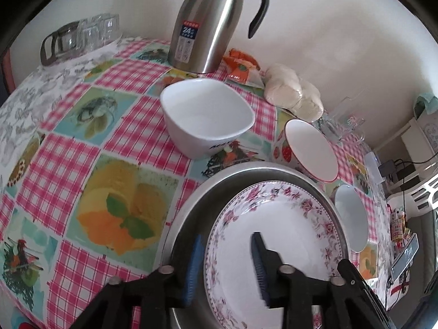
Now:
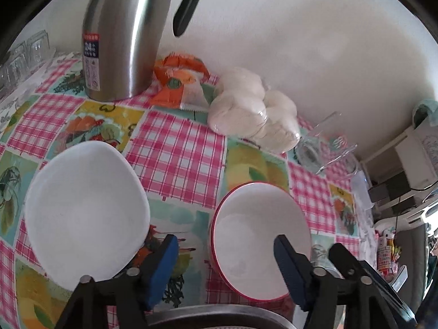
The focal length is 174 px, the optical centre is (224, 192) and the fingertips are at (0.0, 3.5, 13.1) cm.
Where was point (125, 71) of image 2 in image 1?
[206, 54]
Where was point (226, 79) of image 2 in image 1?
[273, 70]
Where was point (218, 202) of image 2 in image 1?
[276, 139]
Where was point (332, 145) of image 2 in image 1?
[346, 123]
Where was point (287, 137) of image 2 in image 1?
[315, 109]
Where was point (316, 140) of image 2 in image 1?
[334, 121]
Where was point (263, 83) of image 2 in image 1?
[297, 75]
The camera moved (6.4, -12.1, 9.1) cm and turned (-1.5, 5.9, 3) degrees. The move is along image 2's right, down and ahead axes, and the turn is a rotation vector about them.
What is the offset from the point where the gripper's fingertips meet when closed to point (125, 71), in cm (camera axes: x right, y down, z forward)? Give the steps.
Same point in image 1: (206, 54)
Lens distortion: too large to triangulate
Depth by eye: about 16.8 cm
Right of the camera: about -13.6 cm
Down from the camera: about -16.8 cm
From the fingertips = (right, down, depth) - fingertips = (-13.6, -16.8, 16.8) - (0.0, 3.5, 13.1) = (-13.6, -20.3, 3.7) cm
Would closing now pinch that exact spot? no
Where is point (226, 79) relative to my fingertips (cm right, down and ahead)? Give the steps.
Same point in image 1: (273, 70)
Lens distortion: too large to triangulate
Depth by eye: about 22.4 cm
Right of the camera: about 0.3 cm
Down from the camera: about -17.1 cm
From the fingertips = (right, down, depth) - fingertips = (0.3, -17.1, 22.4) - (0.0, 3.5, 13.1) = (0.3, -20.6, 9.3) cm
Would closing now pinch that exact spot? no
